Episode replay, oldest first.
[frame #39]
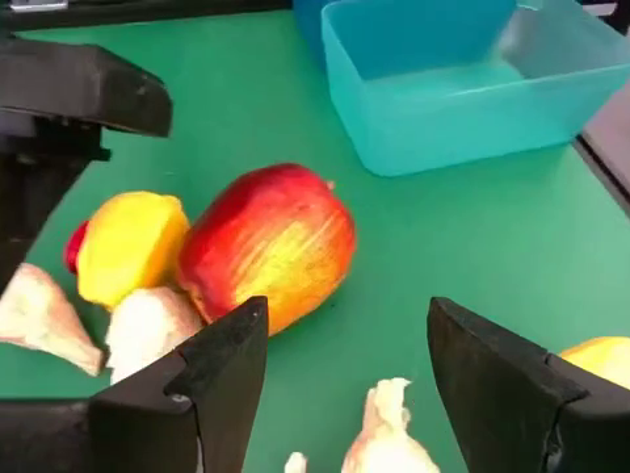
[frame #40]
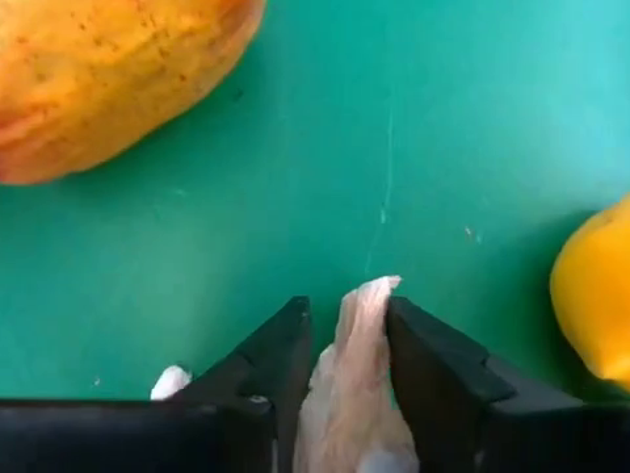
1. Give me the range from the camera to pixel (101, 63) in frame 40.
7.2 cm.
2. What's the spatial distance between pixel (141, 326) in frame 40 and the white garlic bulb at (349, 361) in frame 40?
5.4 cm.
